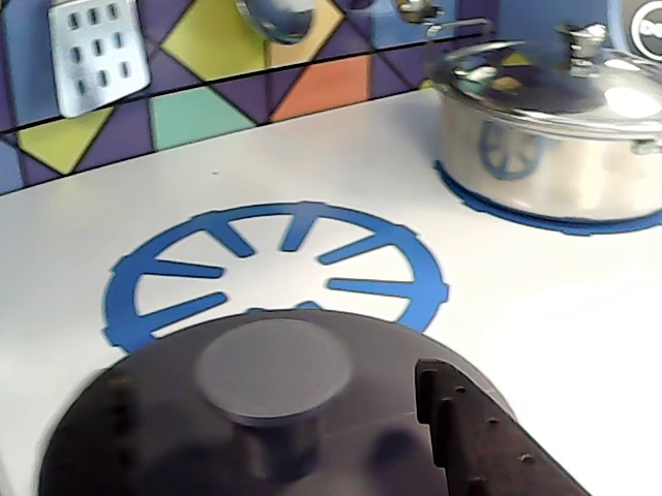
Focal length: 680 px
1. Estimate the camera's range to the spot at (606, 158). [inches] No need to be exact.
I'd say 8 in.
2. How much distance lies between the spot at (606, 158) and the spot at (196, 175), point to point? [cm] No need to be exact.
Roughly 15 cm.
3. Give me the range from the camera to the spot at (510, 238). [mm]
Somewhere near 215 mm.
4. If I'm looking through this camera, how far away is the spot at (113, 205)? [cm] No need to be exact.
The camera is 24 cm from the spot at (113, 205).
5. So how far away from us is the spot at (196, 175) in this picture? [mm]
Looks like 266 mm.
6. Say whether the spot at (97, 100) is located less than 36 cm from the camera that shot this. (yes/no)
yes
